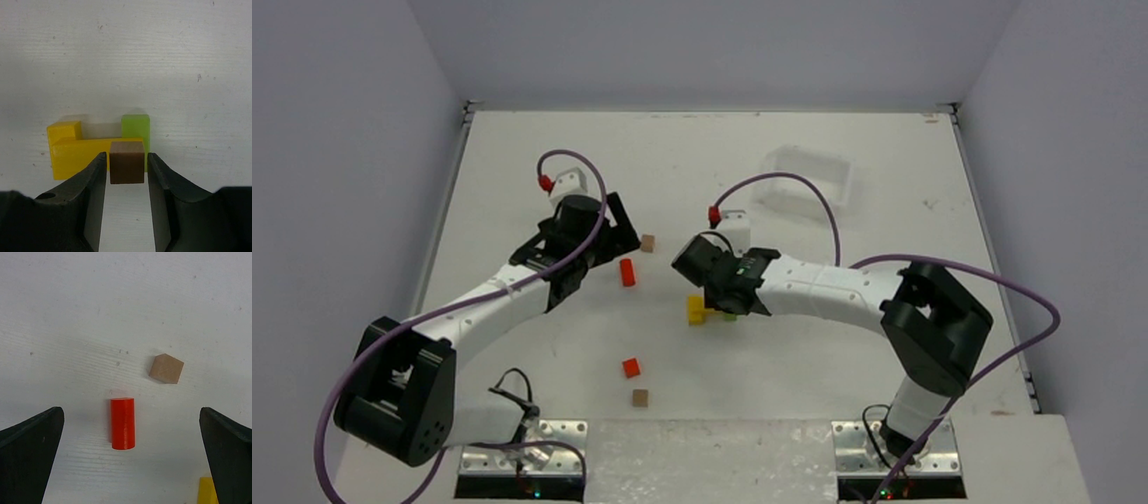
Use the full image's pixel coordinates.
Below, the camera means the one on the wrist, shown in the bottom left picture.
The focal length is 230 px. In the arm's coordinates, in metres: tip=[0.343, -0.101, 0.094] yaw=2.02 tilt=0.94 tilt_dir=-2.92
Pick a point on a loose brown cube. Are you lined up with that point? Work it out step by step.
Loose brown cube: pixel (166, 368)
Going straight down, the gripper lands at: (105, 414)
Offset right in the picture ≈ 0.059 m
Offset up in the picture ≈ 0.048 m
Picture right, in the arm's axes = (cos(yaw), sin(yaw)) = (cos(2.02), sin(2.02)) = (-0.434, 0.901)
Picture up, in the arm's axes = (-sin(yaw), cos(yaw)) = (-0.901, -0.434)
Move = offset right × picture right + offset up × picture up = 0.059 × (-0.434, 0.901) + 0.048 × (-0.901, -0.434) = (-0.069, 0.032) m
New position = tip + move = (0.343, -0.101) + (-0.069, 0.032) = (0.274, -0.069) m
Distance to move = √((-0.069)² + 0.032²) = 0.076 m
Lined up (within 0.02 m)? 0.076 ≥ 0.02, so no
